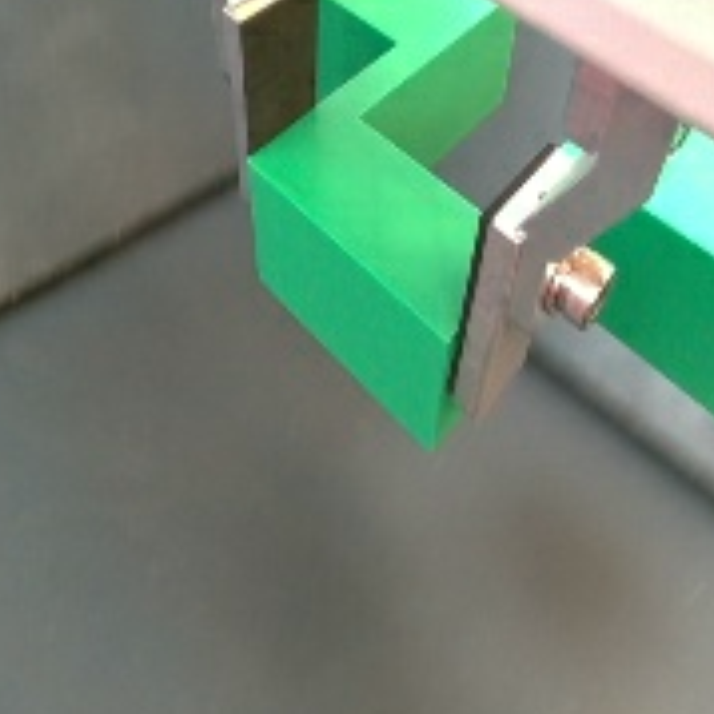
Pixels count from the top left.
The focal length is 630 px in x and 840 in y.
Question: Tell me the distance from the viewpoint to the spot at 177,113.
Answer: 33.8 cm

Question: Tell me the distance from the viewpoint to the spot at 49,560.
Answer: 21.2 cm

Question: Tell me the distance from the viewpoint to the spot at 177,349.
Answer: 28.1 cm

Question: Tell me the distance from the viewpoint to the spot at 205,9.
Answer: 35.2 cm

Question: Tell me the distance from the viewpoint to the spot at 281,41.
Answer: 15.3 cm

Question: Tell me the distance from the viewpoint to the spot at 388,640.
Answer: 21.3 cm

